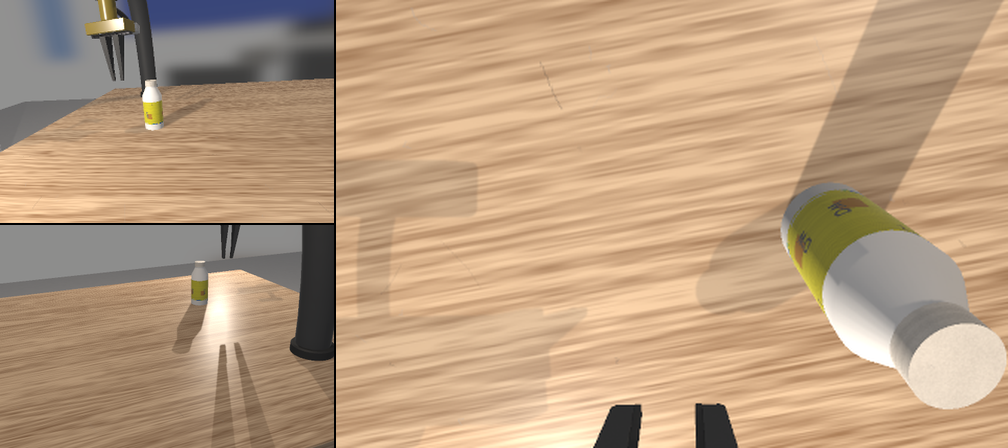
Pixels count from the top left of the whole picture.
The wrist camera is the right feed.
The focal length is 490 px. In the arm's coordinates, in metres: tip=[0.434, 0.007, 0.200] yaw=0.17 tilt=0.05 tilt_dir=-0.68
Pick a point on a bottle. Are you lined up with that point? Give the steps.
Bottle: at (892, 295)
Going straight down, the gripper lands at: (668, 246)
Error right in the image: about 0.076 m
Error up in the image: about 0.022 m, ignoring height (the point only appears below the landing spot because of the viewpoint)
Image right, in the arm's axes = (cos(yaw), sin(yaw)) = (cos(0.17), sin(0.17)) = (0.986, 0.169)
Image up, in the arm's axes = (-sin(yaw), cos(yaw)) = (-0.169, 0.986)
Move = error right * image right + error up * image up = 0.076 * (0.986, 0.169) + 0.022 * (-0.169, 0.986) = (0.071, 0.035) m
Goal = tip + move = (0.434, 0.007) + (0.071, 0.035) = (0.505, 0.042) m
Length of the move = sqrt(0.071^2 + 0.035^2) = 0.079 m
Lined up (within 0.02 m)? 0.079 >= 0.02, so no
